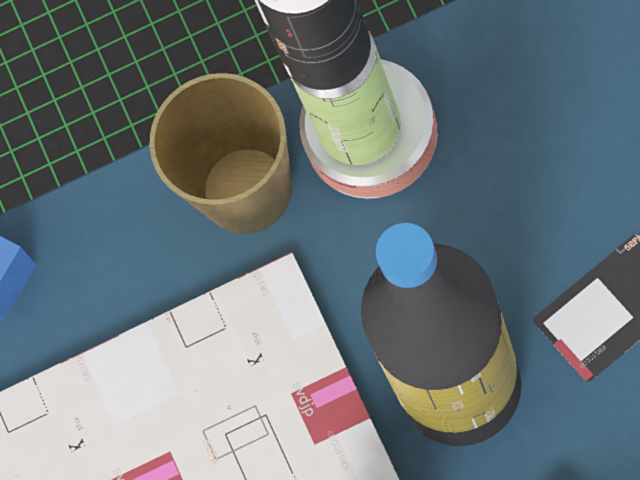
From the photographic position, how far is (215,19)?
2663mm

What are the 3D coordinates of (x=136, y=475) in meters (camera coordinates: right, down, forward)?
(-0.114, 0.146, 1.669)

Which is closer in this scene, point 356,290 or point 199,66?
point 356,290

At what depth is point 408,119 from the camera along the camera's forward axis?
168.6 centimetres

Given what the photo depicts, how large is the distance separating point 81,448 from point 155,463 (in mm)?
49

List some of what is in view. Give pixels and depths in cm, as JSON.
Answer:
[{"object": "bottle", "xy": [440, 338], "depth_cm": 145.8}, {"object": "cup", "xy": [224, 151], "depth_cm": 172.5}]

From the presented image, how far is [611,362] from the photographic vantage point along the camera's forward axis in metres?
1.658

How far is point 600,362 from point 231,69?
1049mm

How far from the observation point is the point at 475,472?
165.2cm

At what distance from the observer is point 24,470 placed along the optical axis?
1680 millimetres

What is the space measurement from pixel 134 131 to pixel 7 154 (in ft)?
0.423

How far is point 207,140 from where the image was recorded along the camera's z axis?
1.702 meters

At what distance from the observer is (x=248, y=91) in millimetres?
1645

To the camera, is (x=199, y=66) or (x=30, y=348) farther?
(x=199, y=66)

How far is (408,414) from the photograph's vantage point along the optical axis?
1.633 meters

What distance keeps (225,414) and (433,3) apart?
3.395 ft

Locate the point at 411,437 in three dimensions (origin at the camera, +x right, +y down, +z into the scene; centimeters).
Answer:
(5.7, 12.2, 166.4)
